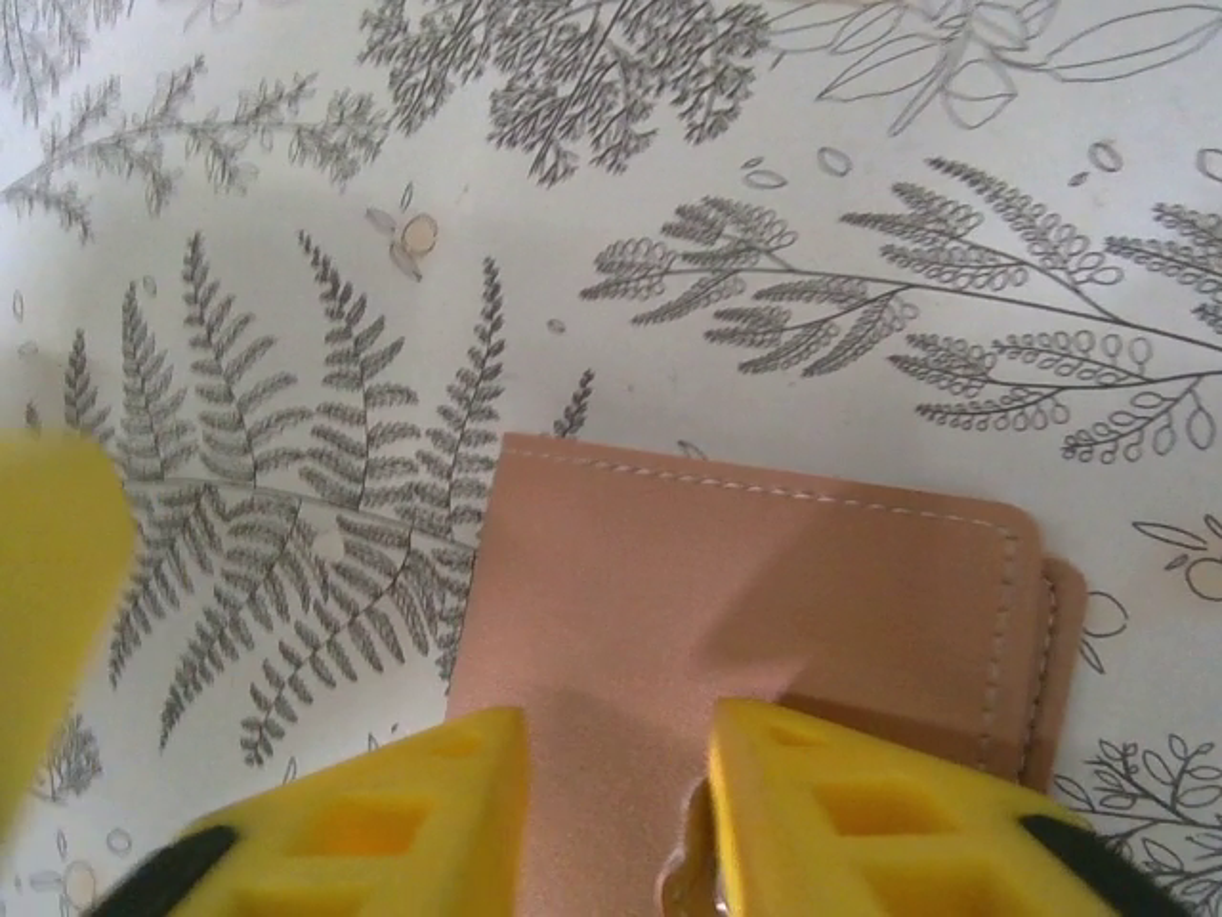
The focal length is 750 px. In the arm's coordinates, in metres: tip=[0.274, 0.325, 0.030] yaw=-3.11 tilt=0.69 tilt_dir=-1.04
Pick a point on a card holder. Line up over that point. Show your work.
Card holder: at (764, 612)
Spot straight below the gripper: (651, 727)
Offset right in the picture ≈ 0.017 m
Offset up in the picture ≈ 0.016 m
Picture right, in the arm's axes = (cos(yaw), sin(yaw)) = (cos(-3.11), sin(-3.11)) = (-1.000, -0.032)
Picture up, in the arm's axes = (-sin(yaw), cos(yaw)) = (0.032, -1.000)
Move = offset right × picture right + offset up × picture up = 0.017 × (-1.000, -0.032) + 0.016 × (0.032, -1.000) = (-0.016, -0.017) m
New position = tip + move = (0.274, 0.325) + (-0.016, -0.017) = (0.258, 0.308) m
Length of the move = √((-0.016)² + (-0.017)²) = 0.023 m
Lined up before moving (within 0.02 m)? 0.023 ≥ 0.02, so no
